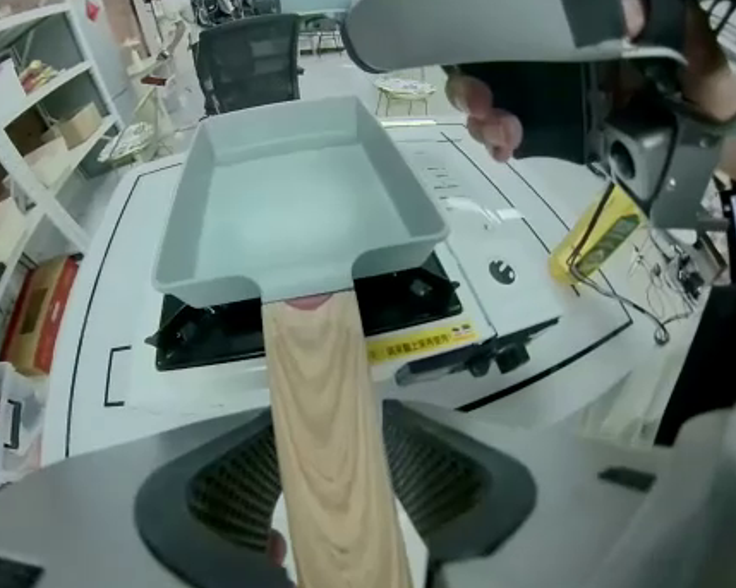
Comparing the black gas stove at (205, 328) with point (297, 103), the nearer to the camera is the black gas stove at (205, 328).
The nearer to the camera, of point (223, 292) and point (165, 419), is point (223, 292).
Point (364, 222) has a depth from the camera of 0.187m.
In camera coordinates, the yellow label strip at (424, 343) has a depth of 0.169m.
The range from the camera to point (488, 359) is 0.178m.
The picture puts point (165, 98) at a depth of 1.820m.
